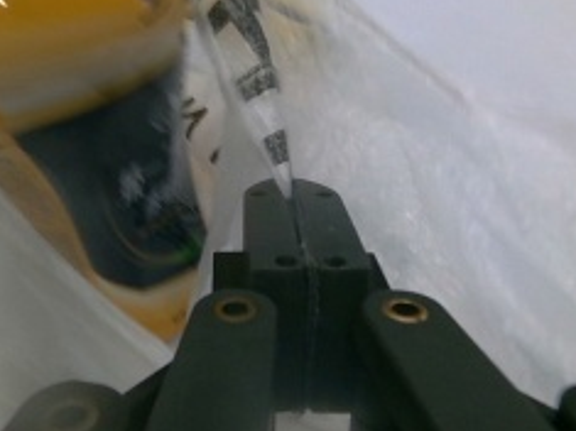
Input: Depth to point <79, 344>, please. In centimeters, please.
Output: 18.0
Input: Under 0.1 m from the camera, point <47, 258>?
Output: no
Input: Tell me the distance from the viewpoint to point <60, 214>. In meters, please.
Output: 0.119
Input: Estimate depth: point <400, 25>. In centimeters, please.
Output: 29.3
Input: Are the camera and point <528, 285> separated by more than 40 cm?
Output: no
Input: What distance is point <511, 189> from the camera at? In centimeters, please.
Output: 22.9
